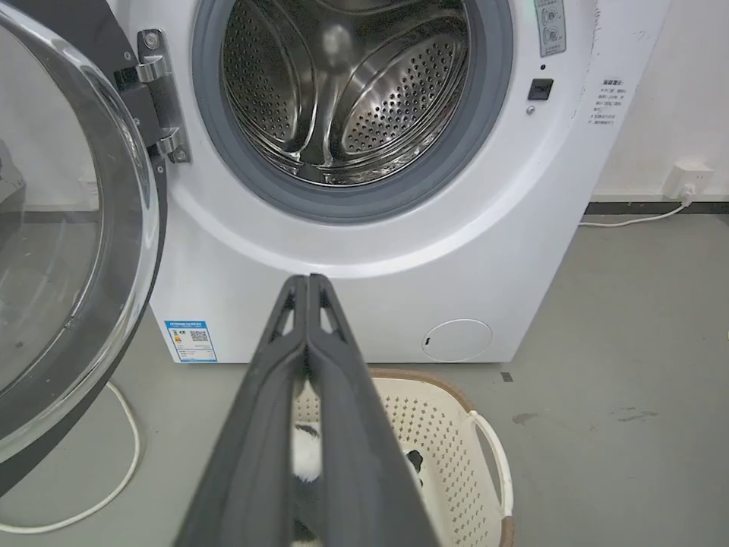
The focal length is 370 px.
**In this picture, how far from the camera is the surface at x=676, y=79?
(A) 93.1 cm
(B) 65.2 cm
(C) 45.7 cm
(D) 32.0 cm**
A

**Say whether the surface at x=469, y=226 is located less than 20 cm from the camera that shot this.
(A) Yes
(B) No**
B

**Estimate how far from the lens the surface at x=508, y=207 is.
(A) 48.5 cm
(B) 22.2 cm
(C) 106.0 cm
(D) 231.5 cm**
A

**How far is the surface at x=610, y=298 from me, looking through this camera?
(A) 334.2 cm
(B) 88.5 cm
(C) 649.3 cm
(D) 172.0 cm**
B

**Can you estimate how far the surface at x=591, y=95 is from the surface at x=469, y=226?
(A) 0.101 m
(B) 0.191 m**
B

